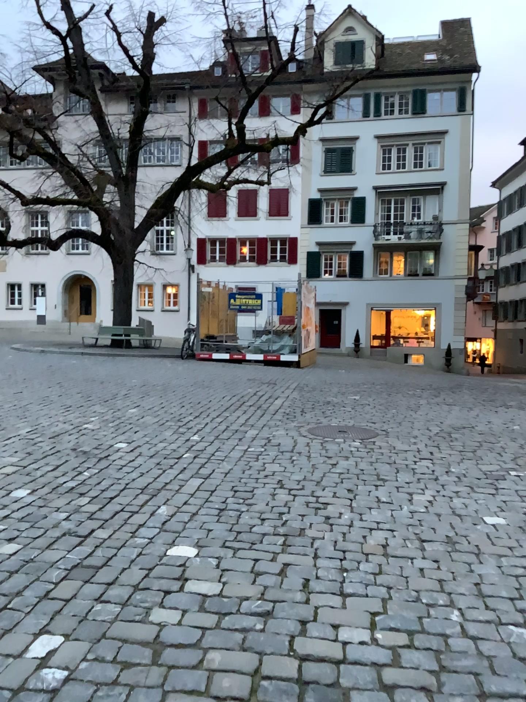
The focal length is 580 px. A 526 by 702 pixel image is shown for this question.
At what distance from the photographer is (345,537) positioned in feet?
11.4

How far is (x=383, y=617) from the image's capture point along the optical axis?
103 inches

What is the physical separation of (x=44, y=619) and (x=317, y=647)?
1176mm

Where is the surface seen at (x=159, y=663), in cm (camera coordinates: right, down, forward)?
(-39, 121, 221)

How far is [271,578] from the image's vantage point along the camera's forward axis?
2.92 meters

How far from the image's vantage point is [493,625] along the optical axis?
8.38 ft

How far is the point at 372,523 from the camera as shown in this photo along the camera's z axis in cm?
372

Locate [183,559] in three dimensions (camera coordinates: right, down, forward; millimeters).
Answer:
(-419, 1156, 3123)

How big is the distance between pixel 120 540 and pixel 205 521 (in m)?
0.57

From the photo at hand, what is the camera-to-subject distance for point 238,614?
2572 mm

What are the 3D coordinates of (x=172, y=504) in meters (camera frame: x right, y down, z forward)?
(-0.61, 1.10, 3.99)

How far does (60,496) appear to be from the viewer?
4.05 metres

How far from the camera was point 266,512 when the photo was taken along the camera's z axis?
3.88 metres

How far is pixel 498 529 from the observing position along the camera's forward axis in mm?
3688

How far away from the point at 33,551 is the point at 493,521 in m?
2.83
